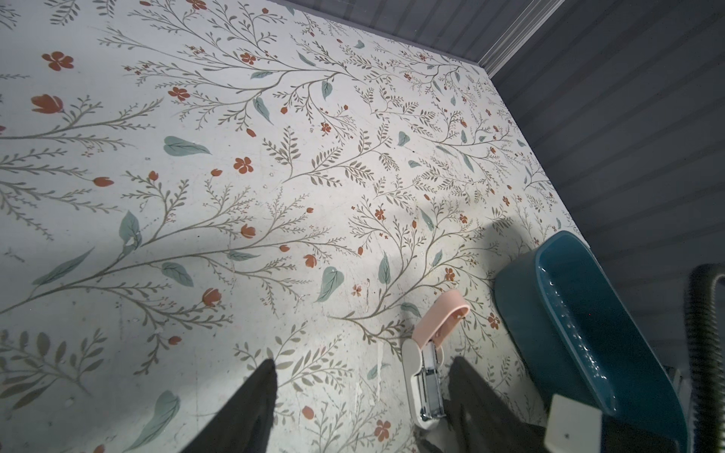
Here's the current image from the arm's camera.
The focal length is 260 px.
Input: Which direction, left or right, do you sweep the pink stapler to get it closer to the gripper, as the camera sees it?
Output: Left.
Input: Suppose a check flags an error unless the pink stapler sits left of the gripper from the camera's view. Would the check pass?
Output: No.
